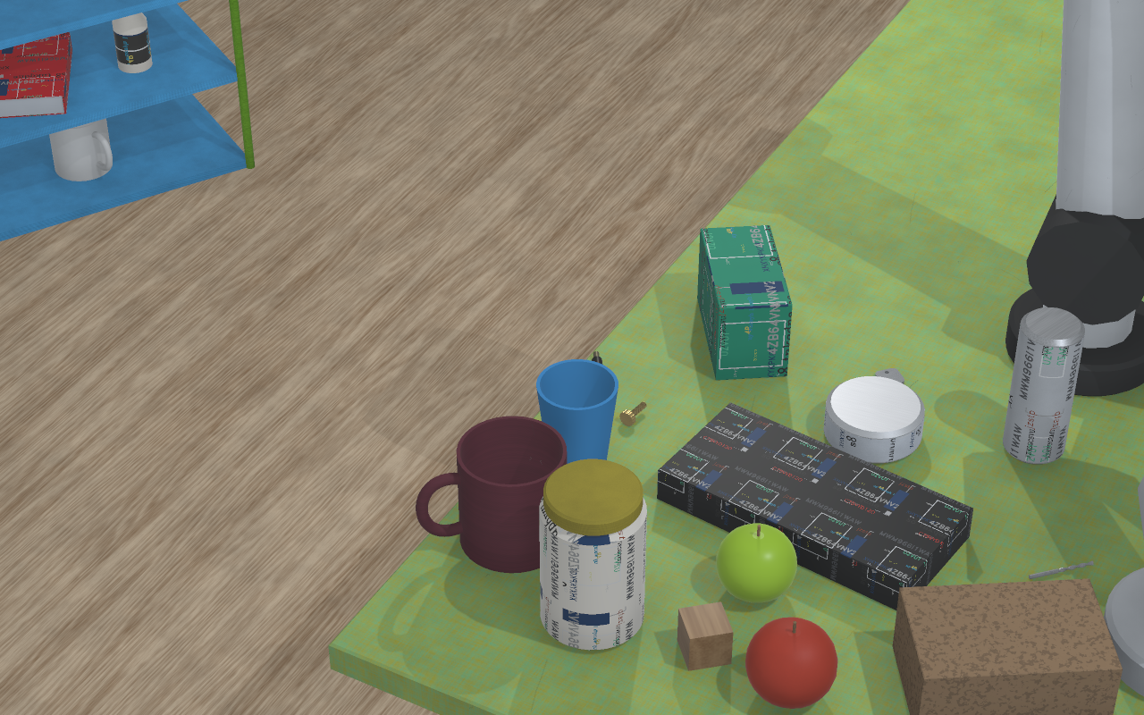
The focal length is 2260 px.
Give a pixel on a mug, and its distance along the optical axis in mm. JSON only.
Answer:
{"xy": [494, 508], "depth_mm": 1785}

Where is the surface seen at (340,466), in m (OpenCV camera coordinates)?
(-0.300, 0.142, 2.934)

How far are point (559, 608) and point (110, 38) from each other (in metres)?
2.00

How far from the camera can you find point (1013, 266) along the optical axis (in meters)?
2.17

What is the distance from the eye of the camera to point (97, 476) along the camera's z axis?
2918 mm

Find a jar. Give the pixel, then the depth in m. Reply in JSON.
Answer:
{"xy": [593, 554], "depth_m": 1.687}

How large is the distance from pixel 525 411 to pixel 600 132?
0.71 m

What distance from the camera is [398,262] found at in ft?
10.83

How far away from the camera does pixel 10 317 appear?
10.472ft

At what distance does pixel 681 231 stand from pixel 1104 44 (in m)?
1.56

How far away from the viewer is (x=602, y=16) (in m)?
3.88

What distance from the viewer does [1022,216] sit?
2234 millimetres

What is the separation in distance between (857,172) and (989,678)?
77.4 cm

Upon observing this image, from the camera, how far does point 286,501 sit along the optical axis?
287.9cm

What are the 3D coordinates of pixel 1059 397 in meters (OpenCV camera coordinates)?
(0.407, 0.033, 1.885)

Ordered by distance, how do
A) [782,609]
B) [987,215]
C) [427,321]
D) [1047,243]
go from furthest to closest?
[427,321]
[987,215]
[1047,243]
[782,609]

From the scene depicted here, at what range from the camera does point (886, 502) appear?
6.048 ft

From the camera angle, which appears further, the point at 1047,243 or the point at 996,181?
the point at 996,181

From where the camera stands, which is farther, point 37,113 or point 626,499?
point 37,113
